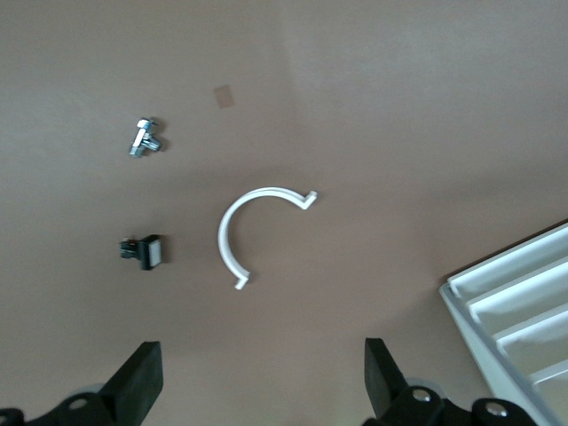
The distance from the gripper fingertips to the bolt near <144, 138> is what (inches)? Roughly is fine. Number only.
17
